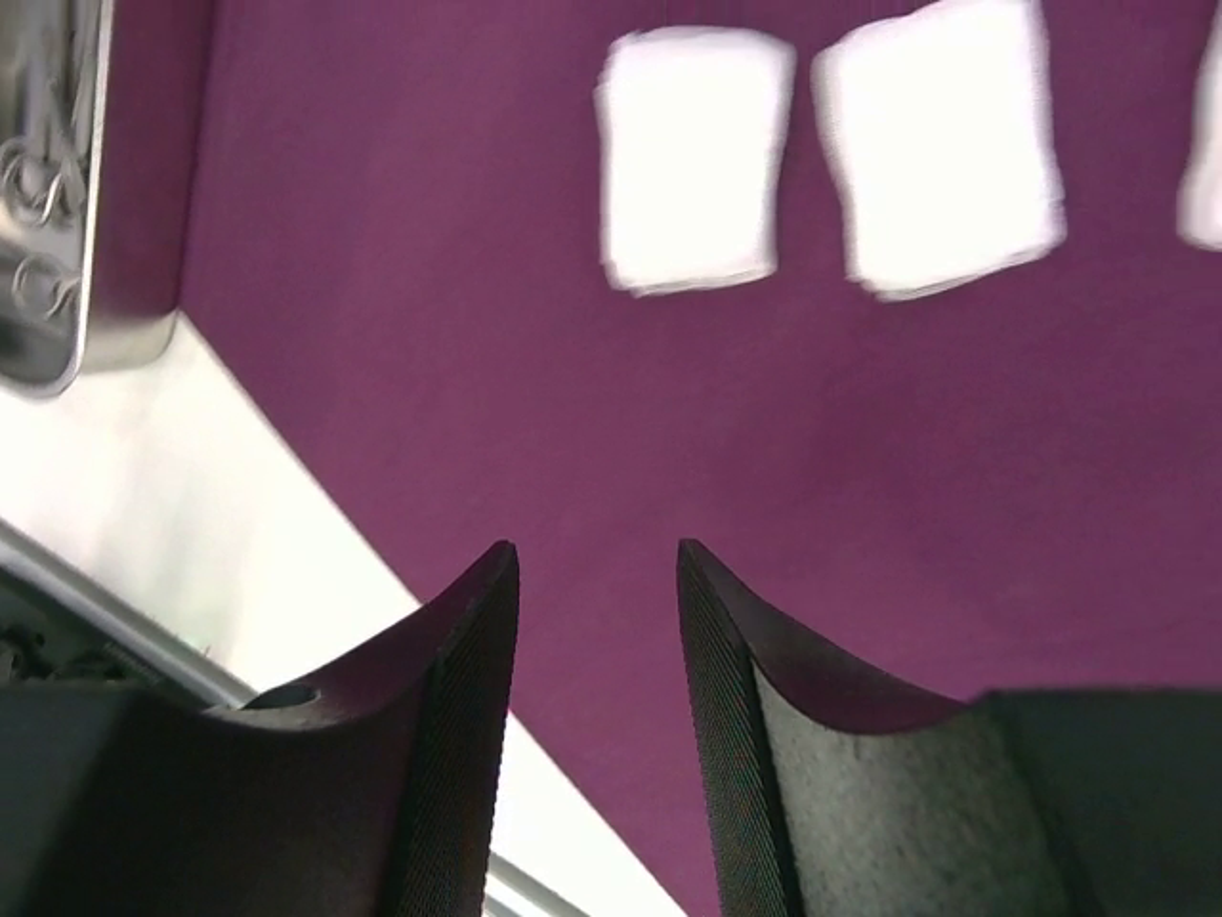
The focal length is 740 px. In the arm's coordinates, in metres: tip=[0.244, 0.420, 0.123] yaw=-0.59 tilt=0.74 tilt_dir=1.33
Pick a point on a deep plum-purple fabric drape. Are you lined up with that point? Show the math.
Deep plum-purple fabric drape: at (969, 476)
Going straight down, the gripper lands at: (693, 465)
Offset right in the image ≈ 0.083 m
Offset up in the image ≈ 0.002 m
Image right, in the arm's axes = (cos(yaw), sin(yaw)) = (cos(-0.59), sin(-0.59)) = (0.831, -0.556)
Image up, in the arm's axes = (-sin(yaw), cos(yaw)) = (0.556, 0.831)
Move = offset right × image right + offset up × image up = 0.083 × (0.831, -0.556) + 0.002 × (0.556, 0.831) = (0.070, -0.044) m
New position = tip + move = (0.244, 0.420) + (0.070, -0.044) = (0.314, 0.376) m
Length of the move = √(0.070² + (-0.044)²) = 0.083 m
Lined up (within 0.02 m)? 0.083 ≥ 0.02, so no
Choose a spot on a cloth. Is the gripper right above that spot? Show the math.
Cloth: at (694, 100)
Going straight down, the gripper lands at: (693, 465)
Offset right in the image ≈ 0.001 m
Offset up in the image ≈ 0.109 m
Image right, in the arm's axes = (cos(yaw), sin(yaw)) = (cos(-0.59), sin(-0.59)) = (0.831, -0.556)
Image up, in the arm's axes = (-sin(yaw), cos(yaw)) = (0.556, 0.831)
Move = offset right × image right + offset up × image up = 0.001 × (0.831, -0.556) + 0.109 × (0.556, 0.831) = (0.061, 0.090) m
New position = tip + move = (0.244, 0.420) + (0.061, 0.090) = (0.305, 0.510) m
Length of the move = √(0.061² + 0.090²) = 0.109 m
Lined up (within 0.02 m)? 0.109 ≥ 0.02, so no
